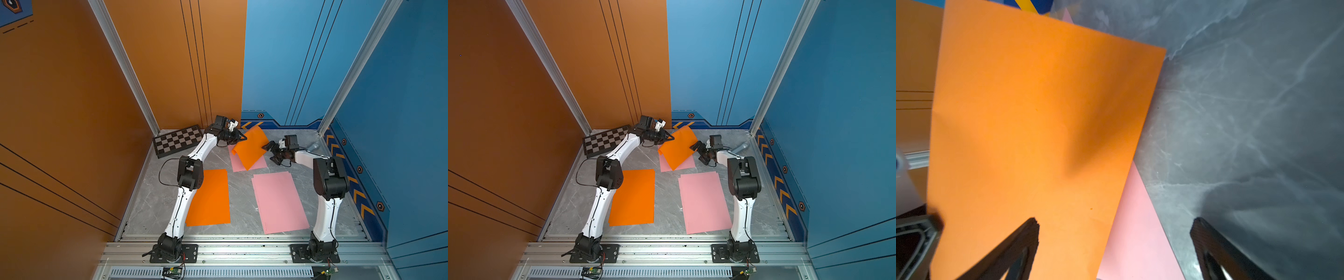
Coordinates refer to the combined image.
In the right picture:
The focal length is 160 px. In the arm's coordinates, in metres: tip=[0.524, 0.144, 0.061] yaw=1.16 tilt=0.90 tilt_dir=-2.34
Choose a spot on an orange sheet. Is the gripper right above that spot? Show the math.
Orange sheet: at (1041, 109)
Spot straight below the gripper: (1160, 197)
Gap right in the image ≈ -0.067 m
Gap up in the image ≈ 0.064 m
Image right, in the arm's axes = (cos(yaw), sin(yaw)) = (cos(1.16), sin(1.16)) = (0.399, 0.917)
Image up, in the arm's axes = (-sin(yaw), cos(yaw)) = (-0.917, 0.399)
Move = gap right * image right + gap up * image up = -0.067 * (0.399, 0.917) + 0.064 * (-0.917, 0.399) = (-0.085, -0.036) m
Target = tip + move = (0.524, 0.144) + (-0.085, -0.036) = (0.439, 0.108) m
Distance to move = sqrt((-0.085)^2 + (-0.036)^2) = 0.092 m
Lined up (within 0.02 m)? 0.092 >= 0.02, so no
